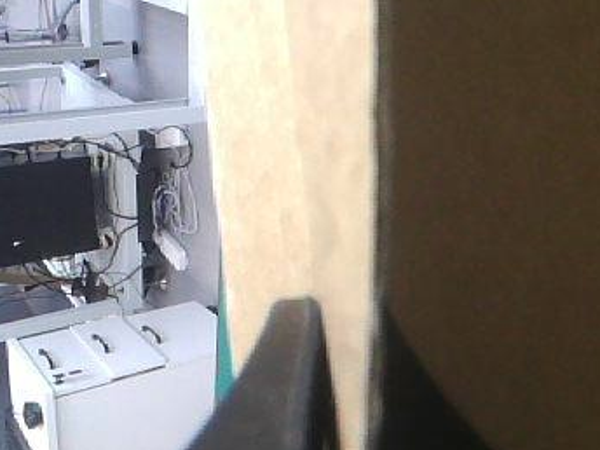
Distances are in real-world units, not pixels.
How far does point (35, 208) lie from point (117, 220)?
0.864ft

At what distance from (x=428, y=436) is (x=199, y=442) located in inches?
0.85

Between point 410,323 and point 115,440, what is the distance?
2310 mm

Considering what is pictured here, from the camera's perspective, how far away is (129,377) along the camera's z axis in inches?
89.89

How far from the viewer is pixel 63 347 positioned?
2423 millimetres

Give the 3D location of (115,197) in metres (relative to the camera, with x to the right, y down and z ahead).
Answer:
(-0.615, -0.093, 2.915)

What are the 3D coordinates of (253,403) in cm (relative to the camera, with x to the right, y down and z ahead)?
(-0.5, 1.8, 9.1)

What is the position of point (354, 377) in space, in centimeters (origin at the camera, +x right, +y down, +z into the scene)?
(0.6, 1.7, 9.7)

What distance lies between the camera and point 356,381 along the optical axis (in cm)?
9.6

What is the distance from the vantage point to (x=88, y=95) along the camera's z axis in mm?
2946

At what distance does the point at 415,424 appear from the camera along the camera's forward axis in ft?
0.281

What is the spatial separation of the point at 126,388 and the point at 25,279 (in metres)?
1.094

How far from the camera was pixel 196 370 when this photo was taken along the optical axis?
2.396 m

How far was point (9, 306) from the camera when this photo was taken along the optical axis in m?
3.336

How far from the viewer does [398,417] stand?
3.44 inches

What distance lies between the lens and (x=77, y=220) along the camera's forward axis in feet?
9.591
